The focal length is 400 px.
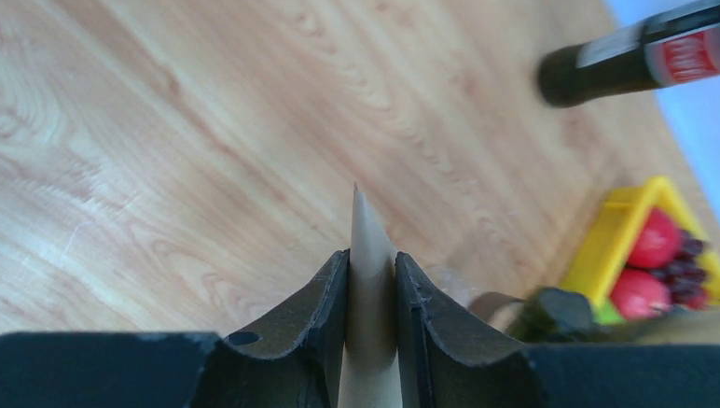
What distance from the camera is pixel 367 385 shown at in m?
0.123

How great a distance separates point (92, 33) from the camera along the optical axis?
0.272 meters

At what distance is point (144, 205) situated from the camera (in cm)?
28.7

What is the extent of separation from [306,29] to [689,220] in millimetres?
502

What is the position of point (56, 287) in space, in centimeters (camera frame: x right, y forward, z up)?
(-19.8, 26.7, -5.4)

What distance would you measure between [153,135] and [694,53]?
41.5 cm

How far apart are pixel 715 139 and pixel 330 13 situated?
0.583 m

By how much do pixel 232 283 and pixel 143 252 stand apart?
66 millimetres

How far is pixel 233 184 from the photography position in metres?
0.312

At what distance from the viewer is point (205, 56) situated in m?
0.302

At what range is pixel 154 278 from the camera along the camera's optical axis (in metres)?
0.291

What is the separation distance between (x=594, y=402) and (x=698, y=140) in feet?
2.415

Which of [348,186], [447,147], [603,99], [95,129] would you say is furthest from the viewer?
[603,99]

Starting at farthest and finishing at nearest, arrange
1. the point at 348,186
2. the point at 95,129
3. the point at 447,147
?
the point at 447,147 → the point at 348,186 → the point at 95,129

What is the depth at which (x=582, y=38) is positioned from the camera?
1.562ft

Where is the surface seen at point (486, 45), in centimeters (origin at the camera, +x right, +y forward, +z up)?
(13.1, 41.3, 16.4)

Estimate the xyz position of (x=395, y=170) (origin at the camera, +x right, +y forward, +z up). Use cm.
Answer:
(3.3, 37.2, 3.1)

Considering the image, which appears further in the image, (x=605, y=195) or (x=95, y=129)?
(x=605, y=195)

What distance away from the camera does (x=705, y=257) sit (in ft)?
1.652

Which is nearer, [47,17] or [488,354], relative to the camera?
[488,354]

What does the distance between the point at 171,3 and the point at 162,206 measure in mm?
145

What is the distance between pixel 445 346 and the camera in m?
0.066
